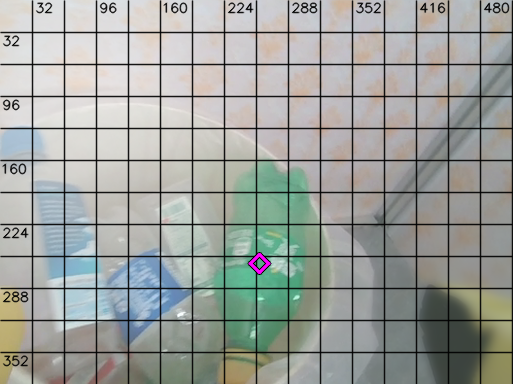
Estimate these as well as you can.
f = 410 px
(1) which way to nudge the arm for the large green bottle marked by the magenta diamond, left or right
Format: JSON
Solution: {"estimate": "right"}
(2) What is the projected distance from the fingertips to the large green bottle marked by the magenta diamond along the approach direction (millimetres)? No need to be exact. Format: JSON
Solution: {"estimate_mm": 137}
